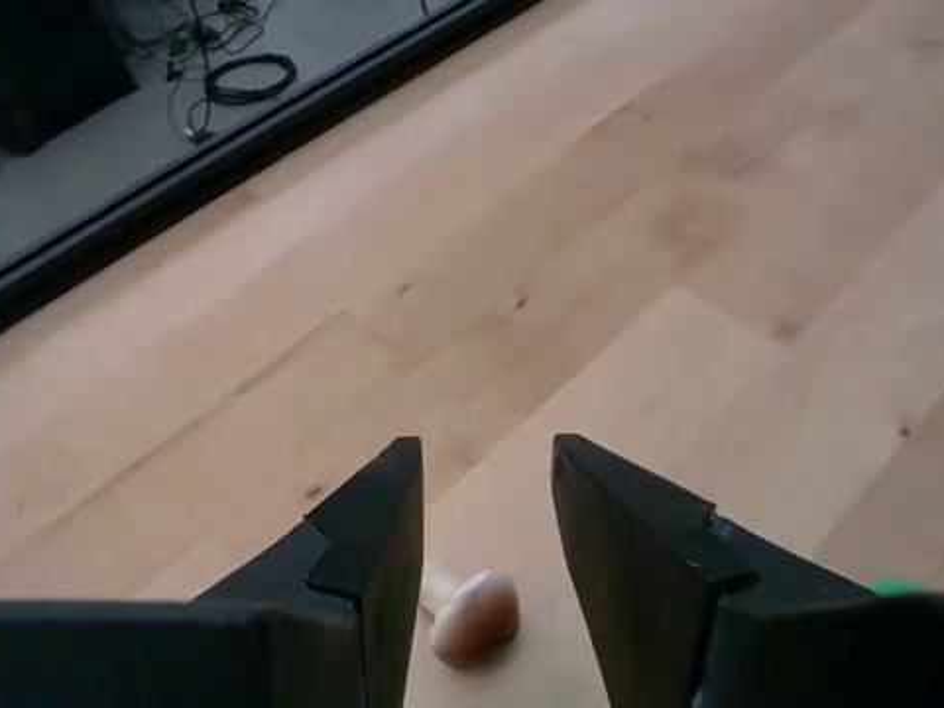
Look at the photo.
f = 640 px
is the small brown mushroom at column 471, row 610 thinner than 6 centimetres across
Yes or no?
Yes.
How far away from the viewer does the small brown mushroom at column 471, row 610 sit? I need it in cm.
17.3 centimetres.
